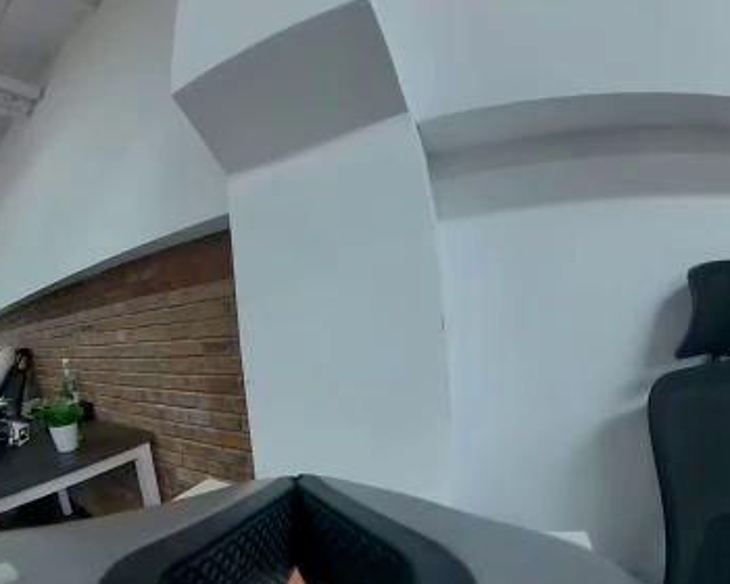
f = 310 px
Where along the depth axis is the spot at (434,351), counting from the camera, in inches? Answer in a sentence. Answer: Seen from the camera, the spot at (434,351) lies at a depth of 19.8 inches.
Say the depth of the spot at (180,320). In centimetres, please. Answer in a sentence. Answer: In camera coordinates, the spot at (180,320) has a depth of 91.5 centimetres.
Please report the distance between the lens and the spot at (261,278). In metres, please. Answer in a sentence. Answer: Looking through the camera, the spot at (261,278) is about 0.605 metres away.
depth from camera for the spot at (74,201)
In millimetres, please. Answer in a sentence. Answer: Along the camera's viewing axis, the spot at (74,201) is 946 millimetres out.
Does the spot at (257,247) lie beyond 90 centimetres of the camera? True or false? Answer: false
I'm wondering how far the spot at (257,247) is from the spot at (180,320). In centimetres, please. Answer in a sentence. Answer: The vector from the spot at (180,320) to the spot at (257,247) has a length of 52.6 centimetres.
